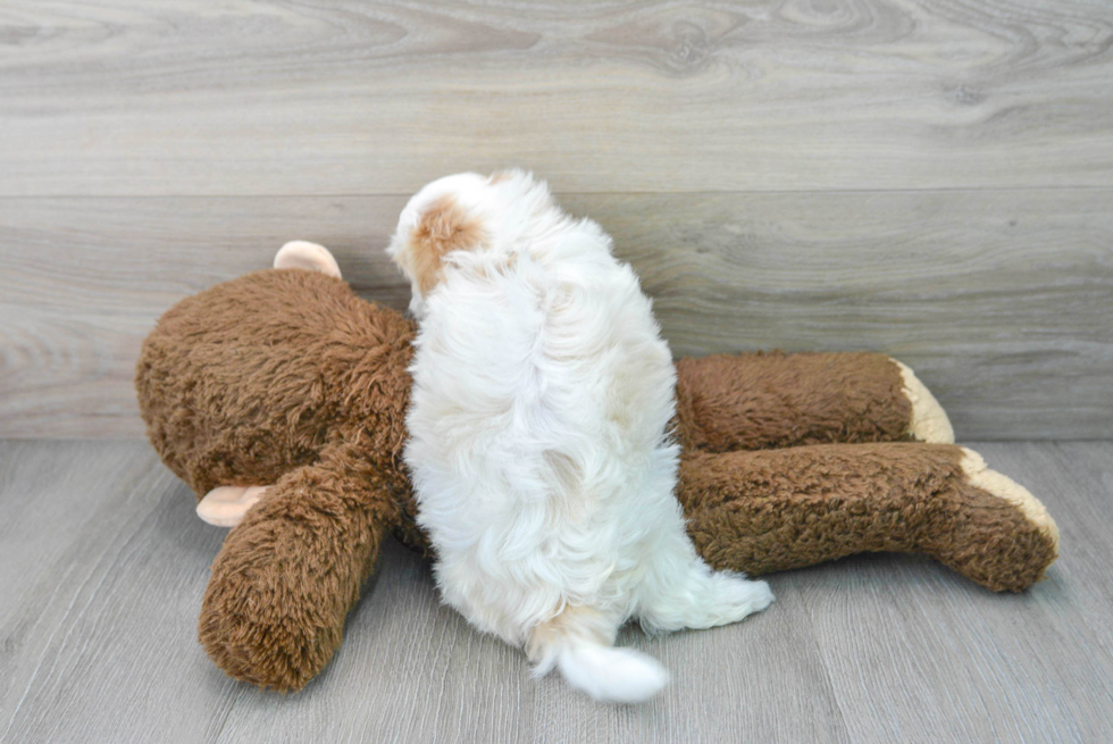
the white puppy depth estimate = 0.515m
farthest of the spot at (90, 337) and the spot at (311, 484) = the spot at (90, 337)
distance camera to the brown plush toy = 0.560m
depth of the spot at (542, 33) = 0.617m
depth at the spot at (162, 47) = 0.633m
